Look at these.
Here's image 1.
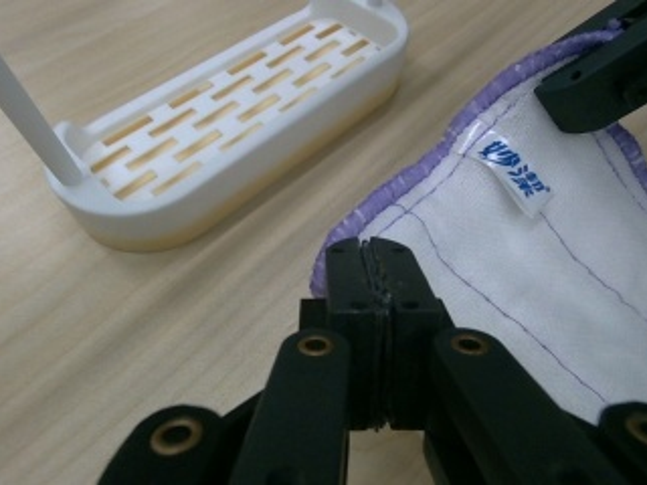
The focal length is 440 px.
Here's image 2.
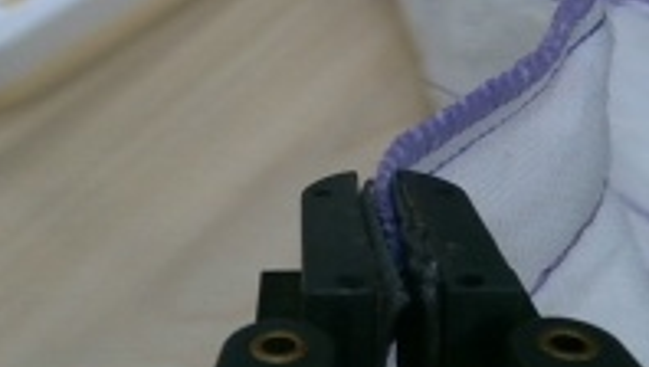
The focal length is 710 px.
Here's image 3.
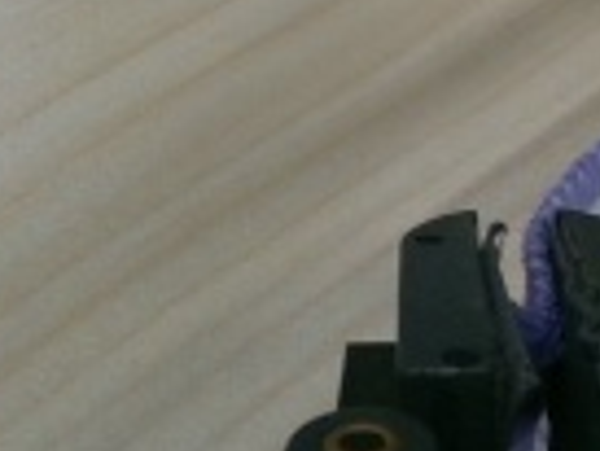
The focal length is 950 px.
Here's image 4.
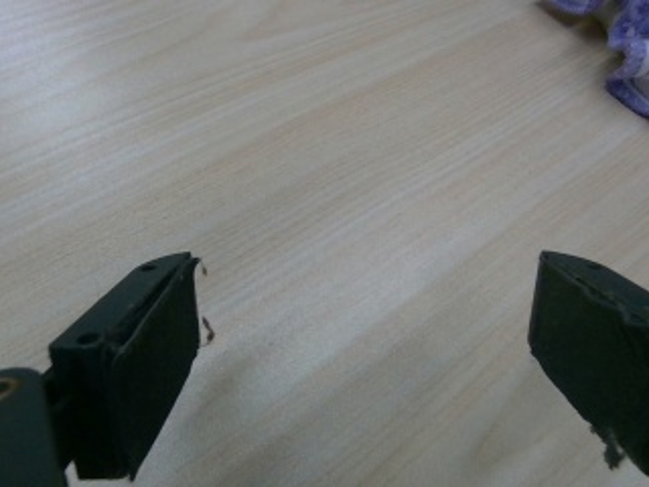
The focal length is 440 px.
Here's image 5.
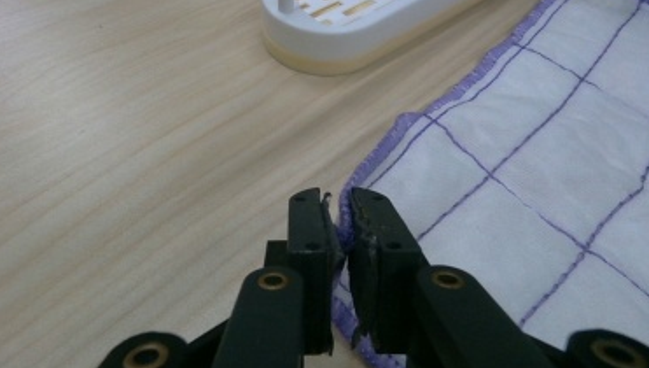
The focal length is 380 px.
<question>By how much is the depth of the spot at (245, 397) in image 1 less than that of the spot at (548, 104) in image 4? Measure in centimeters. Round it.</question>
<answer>4 cm.</answer>
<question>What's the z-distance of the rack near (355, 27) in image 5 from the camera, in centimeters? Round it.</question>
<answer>18 cm.</answer>
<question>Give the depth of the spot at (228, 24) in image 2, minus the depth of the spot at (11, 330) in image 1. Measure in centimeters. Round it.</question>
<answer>9 cm.</answer>
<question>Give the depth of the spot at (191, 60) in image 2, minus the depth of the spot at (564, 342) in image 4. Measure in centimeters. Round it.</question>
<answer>15 cm.</answer>
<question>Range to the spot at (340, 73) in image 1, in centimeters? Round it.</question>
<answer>20 cm.</answer>
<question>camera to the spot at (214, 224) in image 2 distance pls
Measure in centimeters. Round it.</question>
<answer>20 cm.</answer>
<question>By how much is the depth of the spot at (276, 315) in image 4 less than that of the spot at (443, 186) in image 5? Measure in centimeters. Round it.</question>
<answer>3 cm.</answer>
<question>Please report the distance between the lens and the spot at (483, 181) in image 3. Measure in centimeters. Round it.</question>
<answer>15 cm.</answer>
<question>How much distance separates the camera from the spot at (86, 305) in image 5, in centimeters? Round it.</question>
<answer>12 cm.</answer>
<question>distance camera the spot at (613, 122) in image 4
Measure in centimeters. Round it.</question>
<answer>18 cm.</answer>
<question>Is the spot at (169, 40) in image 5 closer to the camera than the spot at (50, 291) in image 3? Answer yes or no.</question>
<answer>No.</answer>
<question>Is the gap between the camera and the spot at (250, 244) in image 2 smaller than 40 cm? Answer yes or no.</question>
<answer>Yes.</answer>
